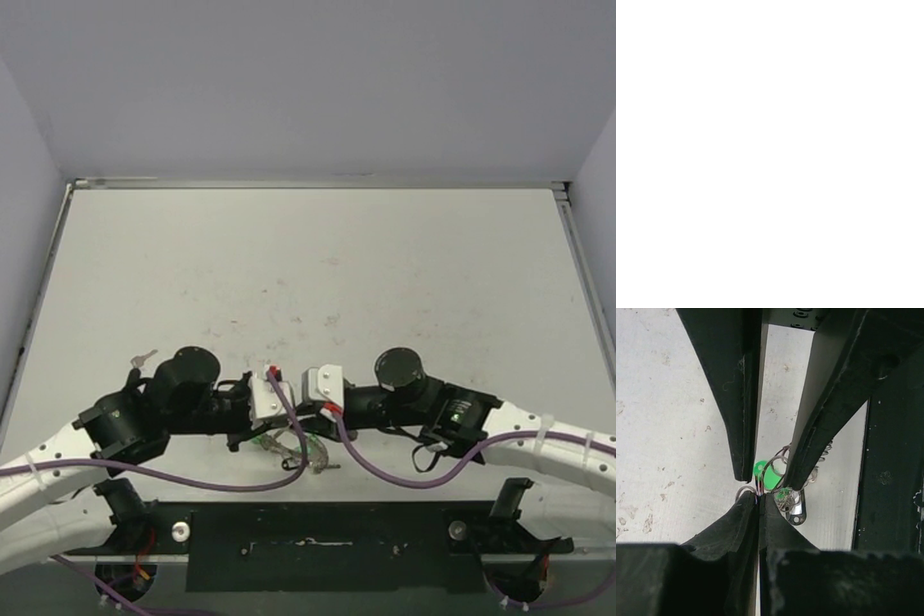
### Which is further off, point <819, 588> or point <653, 453>?
A: point <653, 453>
B: point <819, 588>
A

### Compute the depth of point <838, 457> in camera coordinates.
A: 30.8 cm
B: 14.7 cm
A

### What's the range from the camera to point <627, 479>?
A: 18.3 cm
B: 32.8 cm
C: 10.3 cm
D: 5.7 cm
B

### What's the camera's distance to point <617, 460>?
A: 8.5 cm
B: 33.4 cm
C: 4.3 cm
D: 16.8 cm
B

### At what distance from the camera does point <783, 372> appear?
A: 21.0 cm
B: 33.5 cm
B

### How much distance lies between point <838, 457> and point <809, 521>, point to point?
A: 7.7 cm
B: 2.0 cm
C: 4.9 cm
D: 3.2 cm
A

### camera to point <809, 521> distance pls
A: 53.0 cm
B: 94.4 cm
C: 29.7 cm
D: 16.7 cm
C

